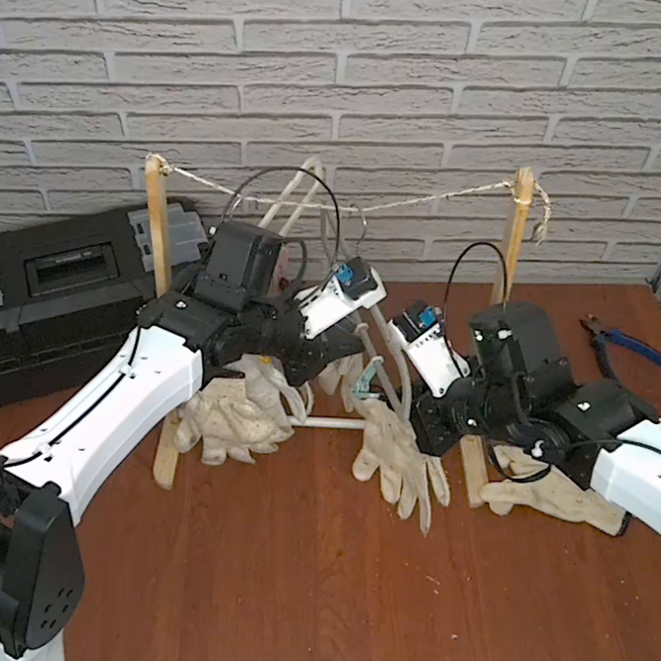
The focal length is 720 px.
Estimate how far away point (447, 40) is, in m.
0.94
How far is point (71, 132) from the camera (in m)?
1.06
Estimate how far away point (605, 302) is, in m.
1.22
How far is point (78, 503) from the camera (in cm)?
50.2
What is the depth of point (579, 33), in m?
0.94
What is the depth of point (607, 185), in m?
1.12
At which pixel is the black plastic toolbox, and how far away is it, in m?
(29, 319), 0.950 m
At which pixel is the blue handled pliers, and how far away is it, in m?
(601, 336), 1.140 m
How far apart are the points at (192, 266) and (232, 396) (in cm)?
23.1
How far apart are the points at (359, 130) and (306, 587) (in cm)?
64.5
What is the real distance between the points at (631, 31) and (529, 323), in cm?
56.8
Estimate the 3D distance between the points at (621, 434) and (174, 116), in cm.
76.1
